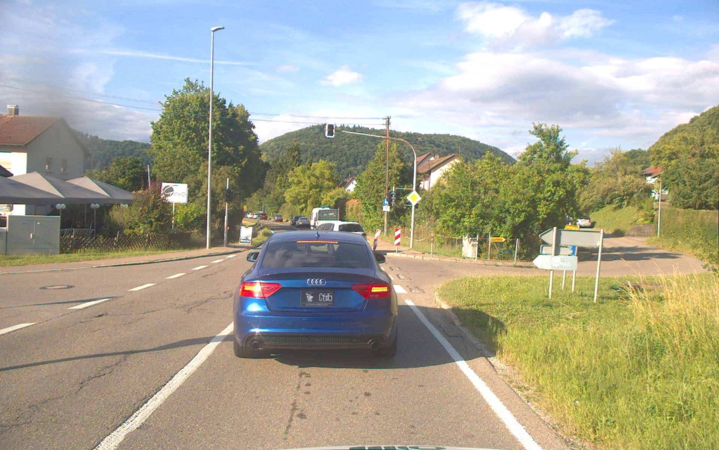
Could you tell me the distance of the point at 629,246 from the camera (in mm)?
43692

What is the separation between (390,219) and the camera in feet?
182

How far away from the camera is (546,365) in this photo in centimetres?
632

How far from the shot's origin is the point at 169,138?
7092 cm

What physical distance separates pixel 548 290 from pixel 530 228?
53.0ft

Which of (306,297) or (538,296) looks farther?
(538,296)

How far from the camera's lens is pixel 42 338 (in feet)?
26.2

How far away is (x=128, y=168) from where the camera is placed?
49.8 metres

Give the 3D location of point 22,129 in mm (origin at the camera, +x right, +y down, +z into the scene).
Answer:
(-29054, -7399, 51255)

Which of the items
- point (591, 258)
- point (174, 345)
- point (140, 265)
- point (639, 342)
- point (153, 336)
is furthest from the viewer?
point (591, 258)

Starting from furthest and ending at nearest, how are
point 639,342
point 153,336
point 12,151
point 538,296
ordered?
point 12,151
point 538,296
point 153,336
point 639,342

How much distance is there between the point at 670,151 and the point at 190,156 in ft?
174

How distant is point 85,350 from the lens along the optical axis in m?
7.12

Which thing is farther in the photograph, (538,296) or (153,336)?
(538,296)

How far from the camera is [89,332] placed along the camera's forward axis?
27.9ft

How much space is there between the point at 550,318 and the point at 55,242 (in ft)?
70.9

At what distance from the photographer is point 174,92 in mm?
77096

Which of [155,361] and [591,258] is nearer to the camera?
[155,361]

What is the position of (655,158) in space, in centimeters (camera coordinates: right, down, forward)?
(3209, -660, 6682)

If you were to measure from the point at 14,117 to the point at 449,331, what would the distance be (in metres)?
55.8

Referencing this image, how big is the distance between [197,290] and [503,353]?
335 inches

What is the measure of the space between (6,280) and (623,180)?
66878 millimetres

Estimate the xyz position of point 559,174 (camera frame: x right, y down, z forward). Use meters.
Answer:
(9.33, -2.16, 29.06)
